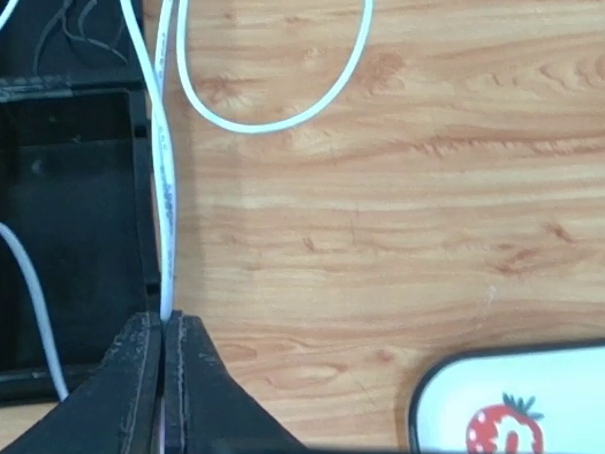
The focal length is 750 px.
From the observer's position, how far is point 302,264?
0.485 metres

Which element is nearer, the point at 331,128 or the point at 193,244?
the point at 193,244

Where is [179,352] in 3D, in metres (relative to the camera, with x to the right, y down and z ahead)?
(-0.019, 0.019, 0.114)

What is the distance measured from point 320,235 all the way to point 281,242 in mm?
26

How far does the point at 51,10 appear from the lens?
0.495m

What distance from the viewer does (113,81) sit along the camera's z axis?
0.405 m

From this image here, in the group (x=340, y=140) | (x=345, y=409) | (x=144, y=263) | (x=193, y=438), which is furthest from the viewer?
(x=340, y=140)

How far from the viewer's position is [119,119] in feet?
1.471

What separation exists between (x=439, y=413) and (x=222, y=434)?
15.78 inches

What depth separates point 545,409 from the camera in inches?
19.11

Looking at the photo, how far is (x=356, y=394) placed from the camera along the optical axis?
47.2cm

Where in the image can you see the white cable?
(167, 144)

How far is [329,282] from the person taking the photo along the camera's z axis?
485mm

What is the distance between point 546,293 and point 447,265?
64 millimetres

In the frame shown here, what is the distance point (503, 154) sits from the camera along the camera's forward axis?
20.65 inches

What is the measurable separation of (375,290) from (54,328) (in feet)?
0.671

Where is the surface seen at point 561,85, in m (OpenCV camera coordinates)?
(0.170, -0.095, 0.543)

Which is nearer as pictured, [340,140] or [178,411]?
[178,411]
